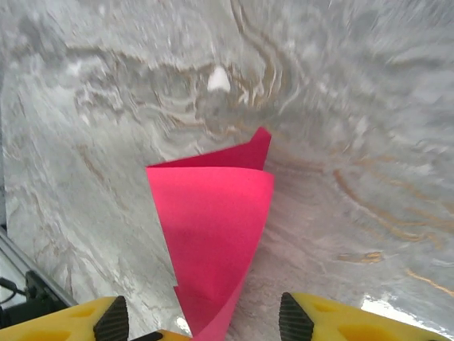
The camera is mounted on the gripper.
- How far away is the paper seen at x=212, y=197 from the hand's fingertips in cm?
- 8.6 cm.
